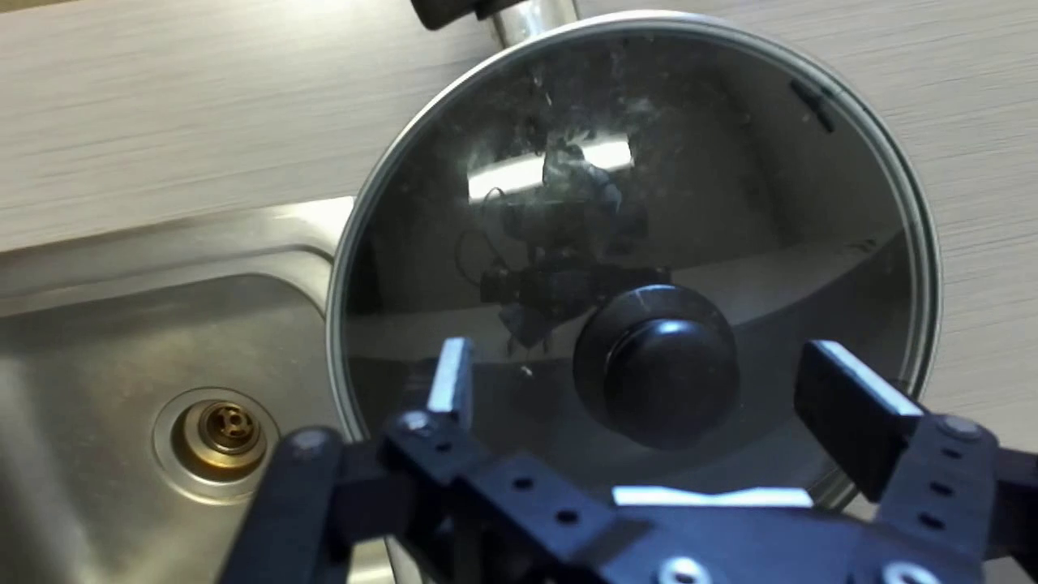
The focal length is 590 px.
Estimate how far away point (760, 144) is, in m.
0.225
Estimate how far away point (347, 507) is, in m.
0.107
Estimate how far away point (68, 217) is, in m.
0.319
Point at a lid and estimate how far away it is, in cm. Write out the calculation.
Pixel: (646, 155)
Edges: (371, 177), (933, 332)
Apparent size = sqrt((933 - 371)^2 + (332 - 177)^2) = 583 px
Physical size ≈ 23.3 cm
Depth = focal length * physical size / apparent size = 590 * 23.3 / 583 = 23.6 cm
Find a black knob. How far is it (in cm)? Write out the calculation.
Pixel: (654, 358)
Edges: (596, 417), (721, 314)
Apparent size = sqrt((721 - 596)^2 + (417 - 314)^2) = 162 px
Physical size ≈ 5.7 cm
Depth = focal length * physical size / apparent size = 590 * 5.7 / 162 = 20.8 cm
